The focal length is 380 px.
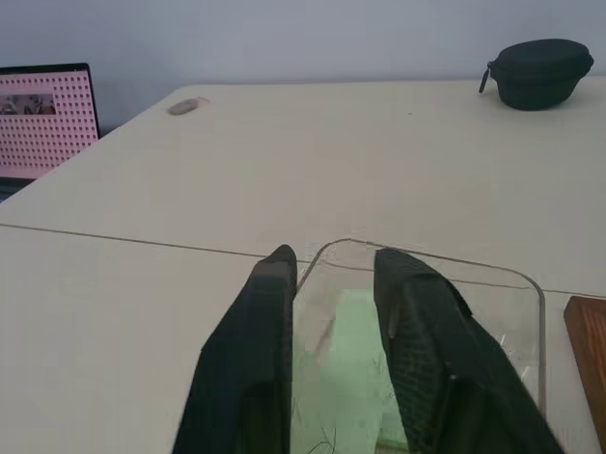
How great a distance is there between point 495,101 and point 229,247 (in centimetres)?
38.8

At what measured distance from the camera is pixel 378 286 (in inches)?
3.45

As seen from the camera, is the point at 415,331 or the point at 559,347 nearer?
the point at 415,331

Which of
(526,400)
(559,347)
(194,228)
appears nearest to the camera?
(526,400)

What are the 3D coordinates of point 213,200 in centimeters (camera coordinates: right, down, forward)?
(-8.6, -2.5, 36.9)

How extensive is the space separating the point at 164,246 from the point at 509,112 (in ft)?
1.349

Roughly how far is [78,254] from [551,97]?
0.513m

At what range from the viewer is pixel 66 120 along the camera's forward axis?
727 mm

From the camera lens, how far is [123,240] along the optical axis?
1.095 ft

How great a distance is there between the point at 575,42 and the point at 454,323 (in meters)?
0.530

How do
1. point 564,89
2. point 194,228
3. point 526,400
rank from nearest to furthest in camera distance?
point 526,400, point 194,228, point 564,89

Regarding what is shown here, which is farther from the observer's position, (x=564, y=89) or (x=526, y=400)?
(x=564, y=89)

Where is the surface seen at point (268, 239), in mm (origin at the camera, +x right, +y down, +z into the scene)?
(-27, 10, 309)

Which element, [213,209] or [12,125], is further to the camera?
[12,125]

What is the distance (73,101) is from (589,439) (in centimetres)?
83.1

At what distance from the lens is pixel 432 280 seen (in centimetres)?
7.3

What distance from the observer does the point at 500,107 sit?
46.0cm

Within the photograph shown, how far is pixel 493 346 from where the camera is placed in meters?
0.061

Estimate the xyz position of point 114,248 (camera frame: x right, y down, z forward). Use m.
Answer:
(-0.161, 0.018, 0.325)

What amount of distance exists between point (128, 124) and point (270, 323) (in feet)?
1.991

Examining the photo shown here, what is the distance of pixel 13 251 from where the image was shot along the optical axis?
1.119 feet

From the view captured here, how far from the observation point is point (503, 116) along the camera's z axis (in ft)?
1.449

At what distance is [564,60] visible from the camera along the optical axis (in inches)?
16.06
